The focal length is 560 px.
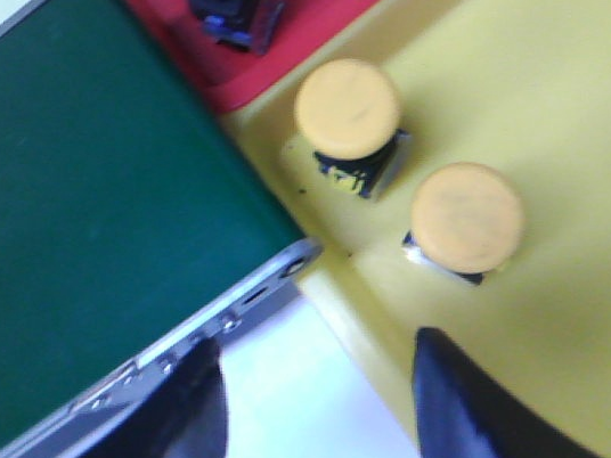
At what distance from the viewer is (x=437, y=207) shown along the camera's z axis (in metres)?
0.19

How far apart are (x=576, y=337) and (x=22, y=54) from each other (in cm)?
26.6

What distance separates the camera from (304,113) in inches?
8.05

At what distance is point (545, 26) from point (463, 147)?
70 millimetres

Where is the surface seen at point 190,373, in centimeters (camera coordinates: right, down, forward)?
(-1.9, 2.4, 9.6)

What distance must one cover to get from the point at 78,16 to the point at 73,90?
0.03 metres

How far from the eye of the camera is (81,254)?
8.65 inches

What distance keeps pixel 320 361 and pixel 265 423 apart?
39 mm

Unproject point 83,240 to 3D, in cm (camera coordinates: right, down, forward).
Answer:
(-8.6, 0.5, 22.0)

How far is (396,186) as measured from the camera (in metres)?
0.27

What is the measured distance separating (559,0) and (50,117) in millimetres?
238

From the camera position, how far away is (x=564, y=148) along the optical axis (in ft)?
0.85

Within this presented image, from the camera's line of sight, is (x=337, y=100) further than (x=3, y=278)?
No

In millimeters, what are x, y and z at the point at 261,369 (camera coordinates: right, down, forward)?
(-21, 67, 269)

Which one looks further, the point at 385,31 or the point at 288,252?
the point at 385,31

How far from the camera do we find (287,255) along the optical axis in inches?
7.99

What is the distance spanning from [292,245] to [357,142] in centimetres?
4.4

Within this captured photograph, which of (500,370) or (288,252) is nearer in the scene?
(288,252)

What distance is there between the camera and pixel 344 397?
0.26 meters

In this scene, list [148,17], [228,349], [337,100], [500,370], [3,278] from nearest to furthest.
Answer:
1. [337,100]
2. [3,278]
3. [500,370]
4. [228,349]
5. [148,17]

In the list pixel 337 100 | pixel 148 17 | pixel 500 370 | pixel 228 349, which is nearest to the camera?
pixel 337 100

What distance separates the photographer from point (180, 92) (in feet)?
0.74

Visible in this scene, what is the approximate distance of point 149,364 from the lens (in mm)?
210
